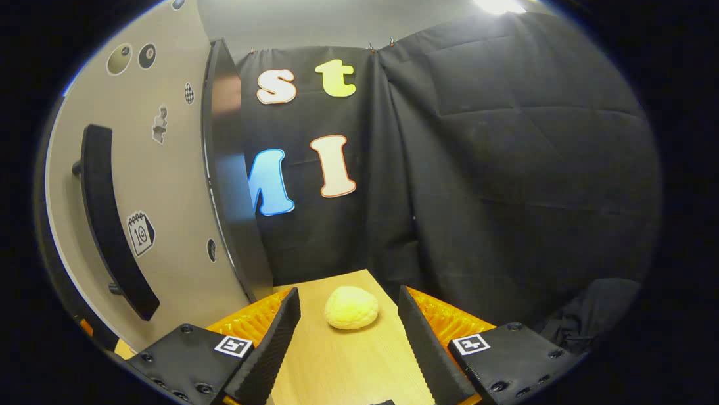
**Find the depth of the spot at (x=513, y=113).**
~49.0 cm

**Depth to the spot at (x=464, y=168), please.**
~67.5 cm

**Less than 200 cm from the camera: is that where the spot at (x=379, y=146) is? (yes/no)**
yes

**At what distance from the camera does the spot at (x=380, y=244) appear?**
~96.6 cm

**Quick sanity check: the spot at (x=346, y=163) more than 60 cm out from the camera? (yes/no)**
yes

